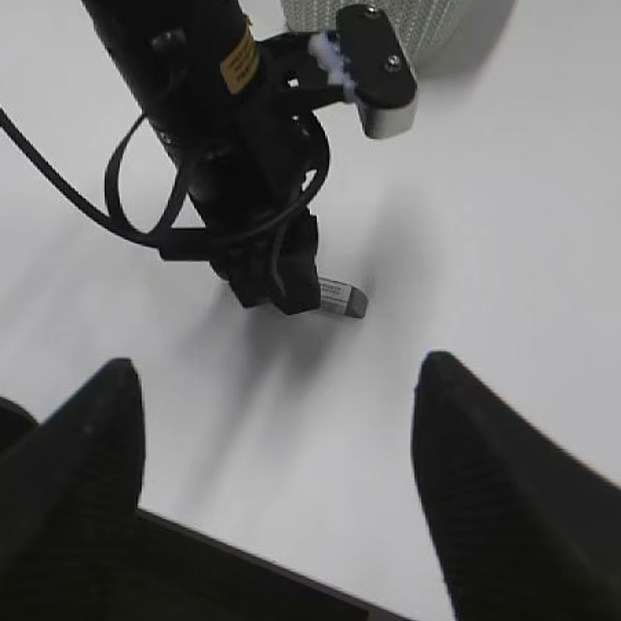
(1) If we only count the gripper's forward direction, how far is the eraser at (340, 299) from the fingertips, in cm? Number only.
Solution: 24.0
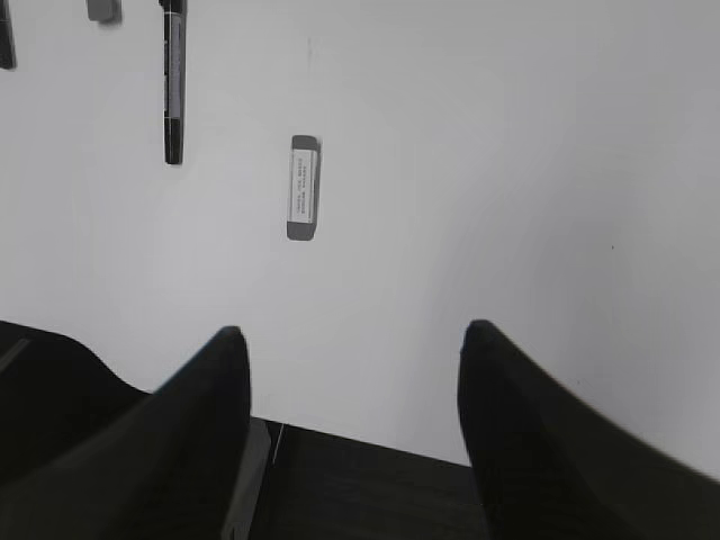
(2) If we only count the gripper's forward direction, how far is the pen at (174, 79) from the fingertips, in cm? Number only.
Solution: 25.5
